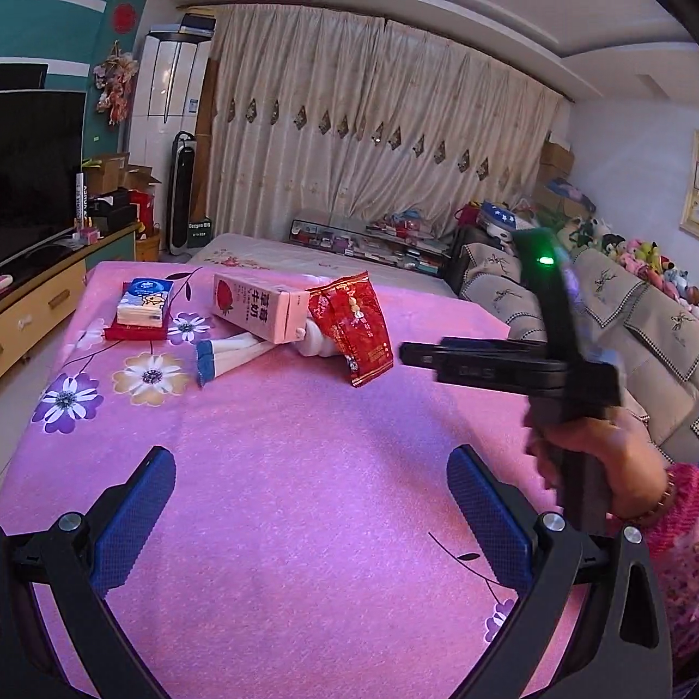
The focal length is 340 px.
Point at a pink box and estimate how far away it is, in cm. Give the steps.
Pixel: (272, 311)
Opposite edges: (252, 333), (265, 280)
Span in pixels = √((265 − 252)² + (333 − 280)²) = 55 px
Real span ≈ 5.3 cm
Distance from the camera = focal length × real span / span in pixels = 340 × 5.3 / 55 = 32.8 cm
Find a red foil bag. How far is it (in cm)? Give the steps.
Pixel: (344, 308)
Opposite edges: (335, 281), (369, 381)
Span in pixels = √((369 − 335)² + (381 − 281)²) = 106 px
Real span ≈ 10.9 cm
Distance from the camera = focal length × real span / span in pixels = 340 × 10.9 / 106 = 35.0 cm
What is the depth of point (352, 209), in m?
2.72
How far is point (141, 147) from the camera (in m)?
1.87
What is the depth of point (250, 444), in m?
0.25
